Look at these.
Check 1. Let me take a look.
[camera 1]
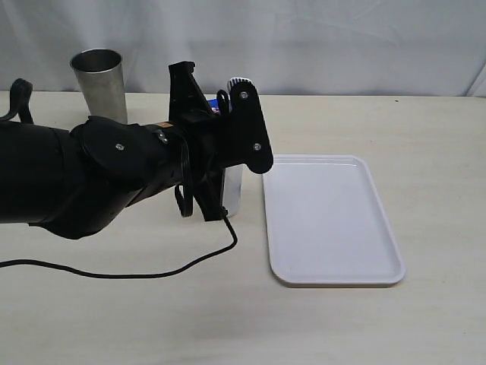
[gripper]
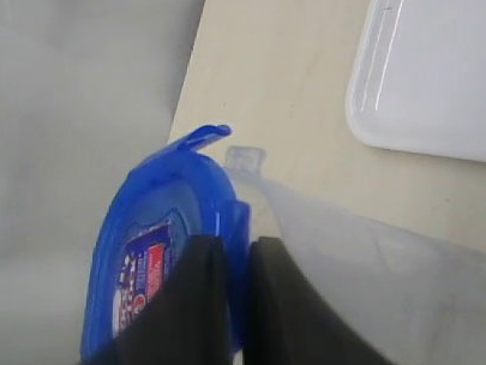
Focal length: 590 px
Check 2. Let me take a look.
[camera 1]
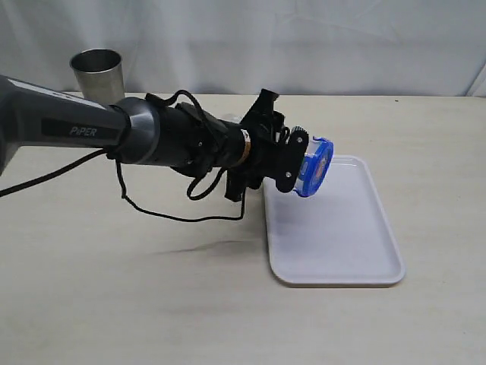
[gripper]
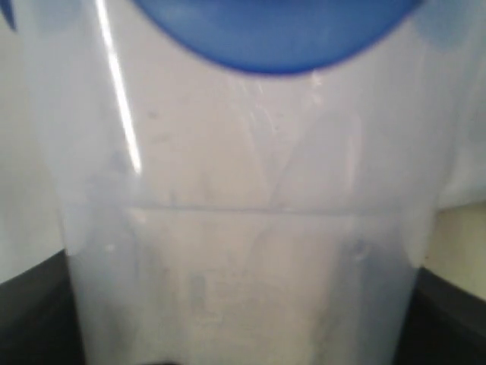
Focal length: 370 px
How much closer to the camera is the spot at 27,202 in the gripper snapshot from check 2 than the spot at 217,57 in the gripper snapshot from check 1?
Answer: 150mm
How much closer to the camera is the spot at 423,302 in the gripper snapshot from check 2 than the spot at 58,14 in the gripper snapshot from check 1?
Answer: 399mm
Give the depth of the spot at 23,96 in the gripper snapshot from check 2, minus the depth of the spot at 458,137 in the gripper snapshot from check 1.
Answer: 63mm
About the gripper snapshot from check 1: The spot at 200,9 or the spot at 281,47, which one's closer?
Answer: The spot at 281,47
